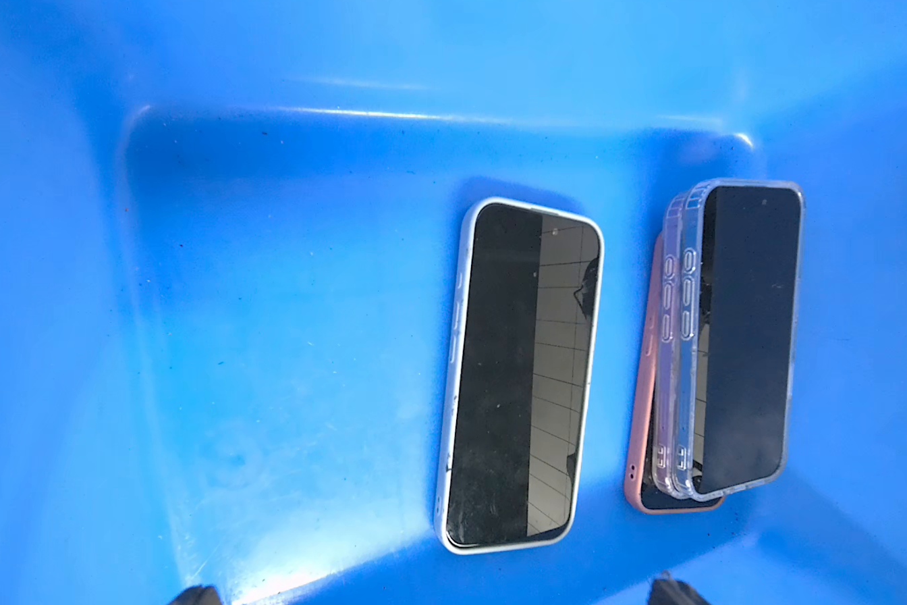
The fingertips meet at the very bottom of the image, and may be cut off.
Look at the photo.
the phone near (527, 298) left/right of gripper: right
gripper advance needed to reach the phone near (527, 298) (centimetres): 13.8
